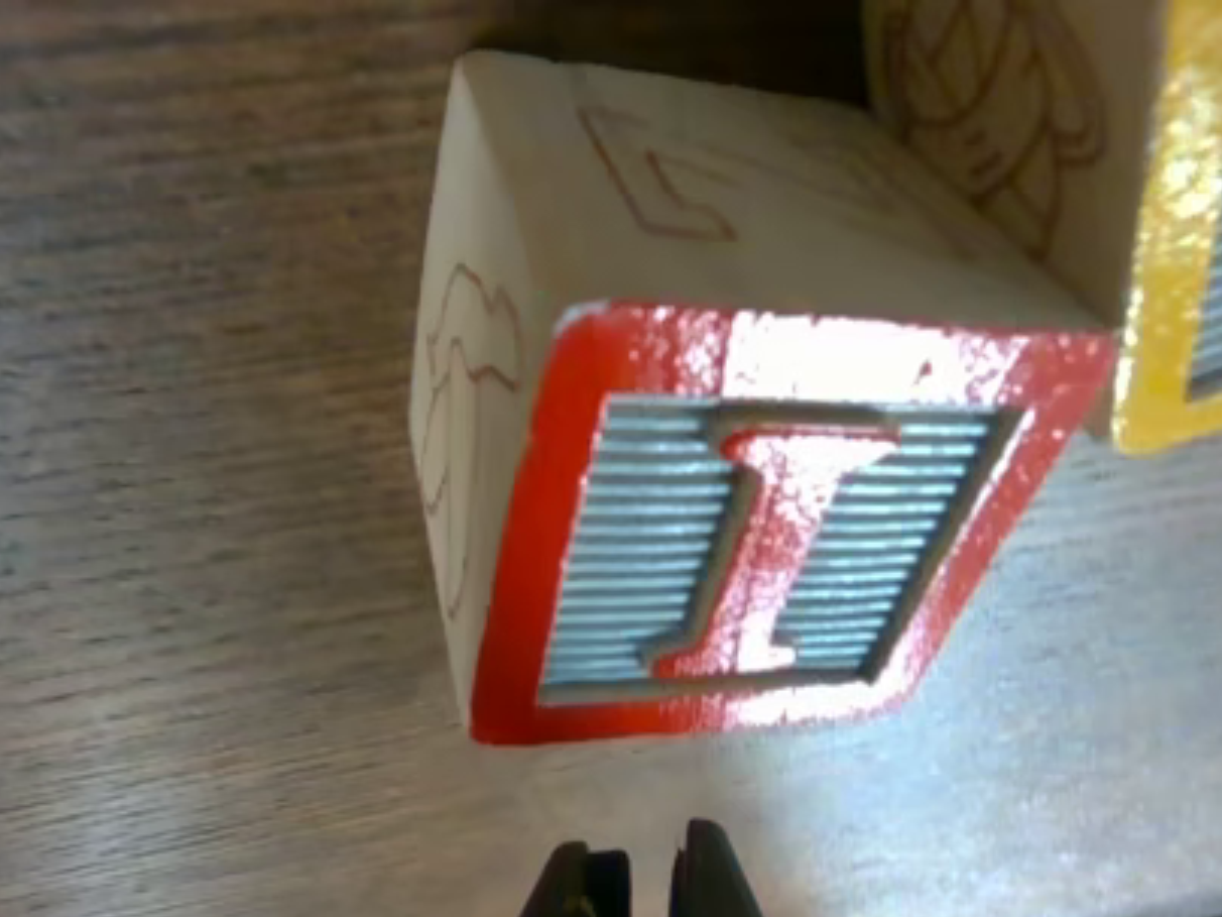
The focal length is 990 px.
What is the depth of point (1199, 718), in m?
0.151
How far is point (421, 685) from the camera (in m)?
0.101
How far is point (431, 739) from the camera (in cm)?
10.7
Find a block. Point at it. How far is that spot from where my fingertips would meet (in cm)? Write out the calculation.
Where the fingertips would meet: pixel (604, 895), depth ≈ 9.5 cm
Block: pixel (754, 388), depth ≈ 4.4 cm
Forward = object depth - fingertip depth = 4.4 - 9.5 = -5.1 cm
Right of the fingertips ≈ 0.7 cm
Down from the fingertips ≈ -4.1 cm
Total distance = √(forward² + right² + down²) = √((-5.1)² + 0.7² + (-4.1)²) = 6.6 cm
